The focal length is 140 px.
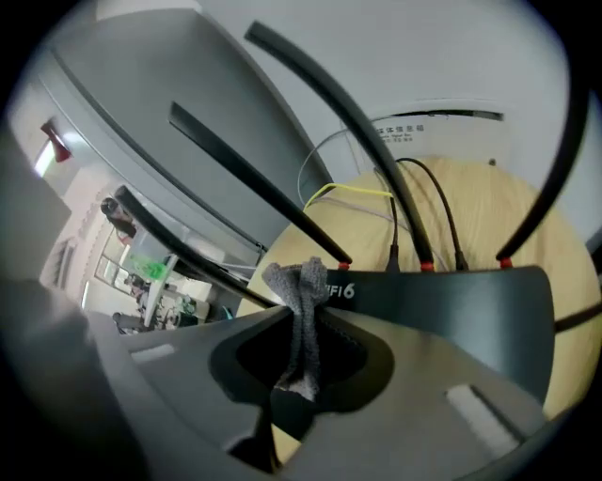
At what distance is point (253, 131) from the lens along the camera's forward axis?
329mm

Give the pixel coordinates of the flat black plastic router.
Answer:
(452,309)

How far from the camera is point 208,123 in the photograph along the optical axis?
0.744 ft

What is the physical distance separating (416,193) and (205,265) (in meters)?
0.27

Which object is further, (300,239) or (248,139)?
(248,139)

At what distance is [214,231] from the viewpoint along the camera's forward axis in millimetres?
255

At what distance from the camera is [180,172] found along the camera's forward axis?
0.643 feet

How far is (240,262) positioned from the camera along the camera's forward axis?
13.24 inches

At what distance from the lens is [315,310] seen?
3.68 inches

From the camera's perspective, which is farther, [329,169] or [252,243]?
[329,169]

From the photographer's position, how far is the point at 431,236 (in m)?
0.14

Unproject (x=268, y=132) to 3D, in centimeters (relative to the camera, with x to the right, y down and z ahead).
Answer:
(-10.5, -32.7, 37.5)

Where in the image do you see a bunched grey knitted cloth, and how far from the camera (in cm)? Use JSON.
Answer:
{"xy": [299, 316], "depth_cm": 8.9}

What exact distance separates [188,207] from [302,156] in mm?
451

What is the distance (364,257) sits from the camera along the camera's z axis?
0.17 m

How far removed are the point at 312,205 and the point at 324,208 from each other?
32 millimetres

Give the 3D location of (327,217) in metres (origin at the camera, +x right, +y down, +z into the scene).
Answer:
(0.045, -0.037, 0.249)

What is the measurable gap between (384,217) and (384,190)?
5.9 cm
